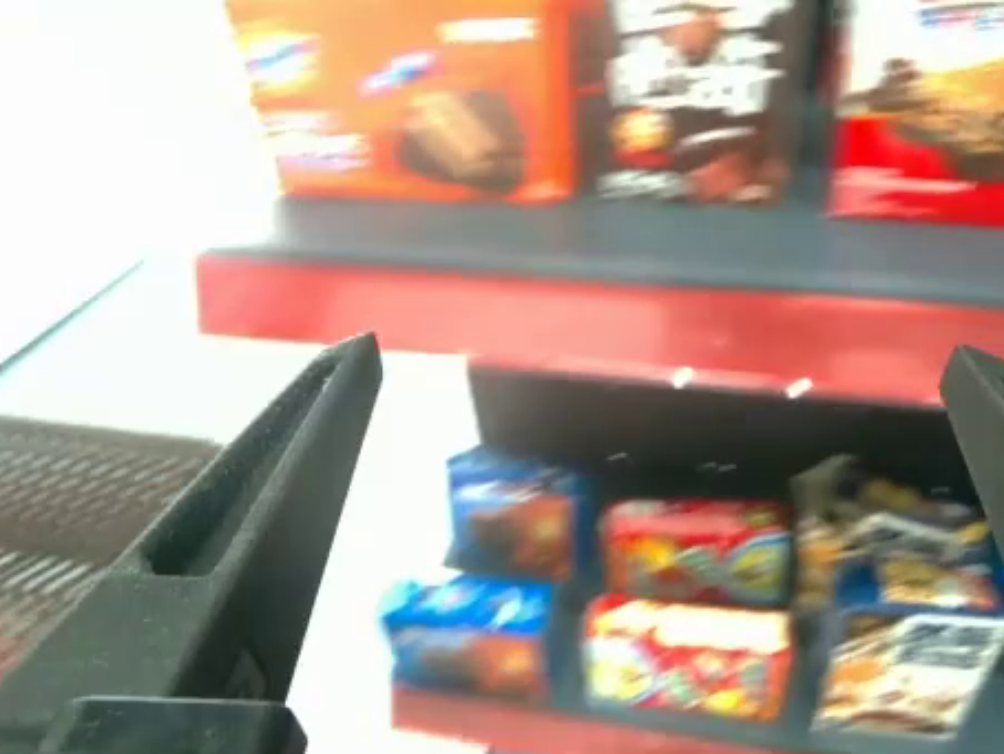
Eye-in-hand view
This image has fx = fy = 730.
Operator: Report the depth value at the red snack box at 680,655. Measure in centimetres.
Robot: Around 56.3cm.
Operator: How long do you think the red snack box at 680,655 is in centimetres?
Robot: I'd guess 16.0cm.
